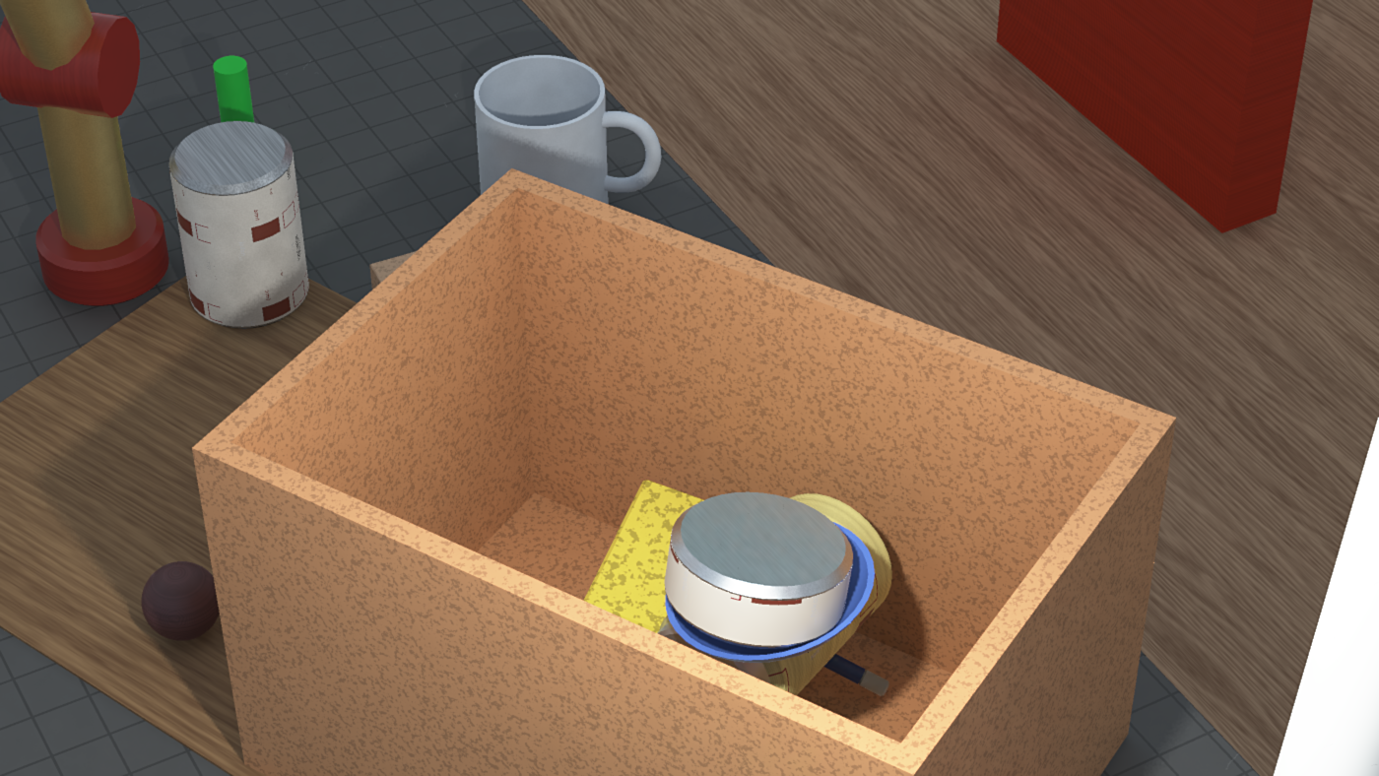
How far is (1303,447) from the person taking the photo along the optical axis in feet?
8.52

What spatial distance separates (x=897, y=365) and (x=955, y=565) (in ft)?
0.41

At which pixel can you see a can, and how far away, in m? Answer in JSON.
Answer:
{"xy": [239, 224], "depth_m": 1.602}

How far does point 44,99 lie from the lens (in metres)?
1.59

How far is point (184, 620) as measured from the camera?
1.43 metres

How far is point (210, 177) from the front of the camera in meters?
1.59

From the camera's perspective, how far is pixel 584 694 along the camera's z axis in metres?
1.19

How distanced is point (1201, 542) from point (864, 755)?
1453mm

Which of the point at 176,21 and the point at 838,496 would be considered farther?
the point at 176,21

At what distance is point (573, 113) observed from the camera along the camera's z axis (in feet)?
5.76

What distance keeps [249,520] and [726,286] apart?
0.891 feet

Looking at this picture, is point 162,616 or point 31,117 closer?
point 162,616

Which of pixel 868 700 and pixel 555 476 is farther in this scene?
pixel 555 476

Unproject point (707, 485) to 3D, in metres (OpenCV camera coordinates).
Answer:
(0.010, 0.053, 1.453)

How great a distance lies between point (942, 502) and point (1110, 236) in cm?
154.3

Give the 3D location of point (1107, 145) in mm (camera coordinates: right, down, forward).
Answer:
(465, -270, 2981)

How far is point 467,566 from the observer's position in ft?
3.89

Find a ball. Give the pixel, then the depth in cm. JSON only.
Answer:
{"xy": [180, 601], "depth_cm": 142.8}

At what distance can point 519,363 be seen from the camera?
1.47 meters
